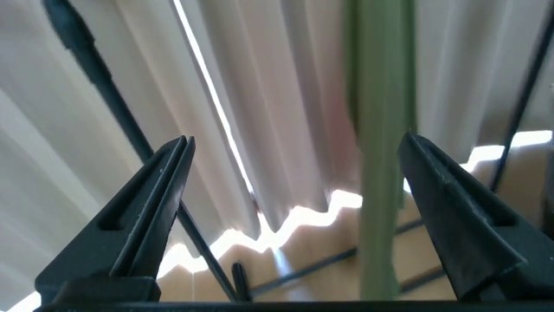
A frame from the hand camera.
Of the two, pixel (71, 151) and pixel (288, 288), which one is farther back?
pixel (288, 288)
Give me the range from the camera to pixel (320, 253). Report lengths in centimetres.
83.7
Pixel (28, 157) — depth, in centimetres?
59.0
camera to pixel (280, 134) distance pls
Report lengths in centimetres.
69.9
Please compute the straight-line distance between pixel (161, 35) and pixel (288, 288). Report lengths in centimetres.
69.1
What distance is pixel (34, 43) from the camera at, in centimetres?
47.3
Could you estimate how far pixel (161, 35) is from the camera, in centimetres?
51.0
